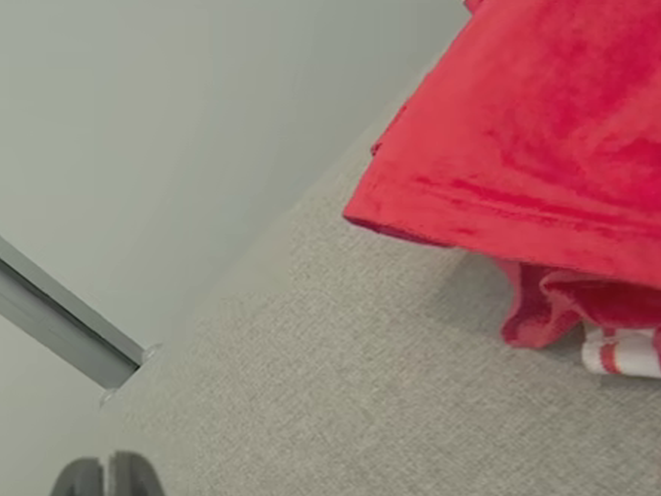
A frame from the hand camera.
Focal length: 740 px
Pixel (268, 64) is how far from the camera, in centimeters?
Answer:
75.7 cm
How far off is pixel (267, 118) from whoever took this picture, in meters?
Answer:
0.771 m
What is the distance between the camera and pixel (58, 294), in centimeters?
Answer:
75.0 cm
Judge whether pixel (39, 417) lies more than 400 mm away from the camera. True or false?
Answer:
True
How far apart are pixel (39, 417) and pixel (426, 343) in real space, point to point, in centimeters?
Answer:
62.7 cm
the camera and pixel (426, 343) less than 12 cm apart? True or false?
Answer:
False
